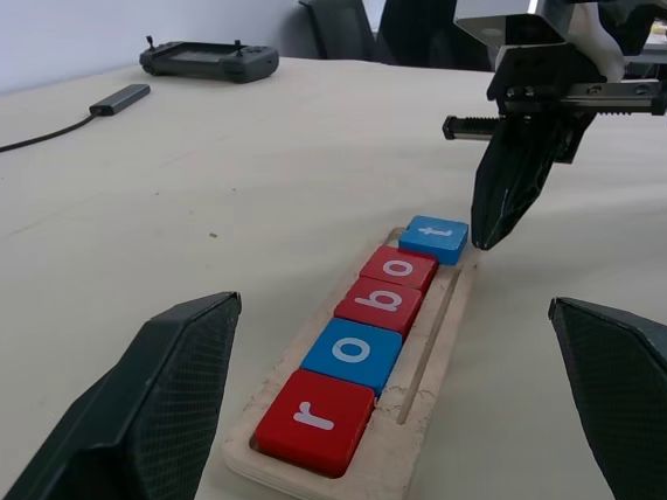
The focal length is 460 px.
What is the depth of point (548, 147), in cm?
21.3
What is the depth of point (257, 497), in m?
0.137
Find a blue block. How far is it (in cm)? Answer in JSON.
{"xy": [358, 353], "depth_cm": 16.5}
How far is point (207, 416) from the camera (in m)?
0.082
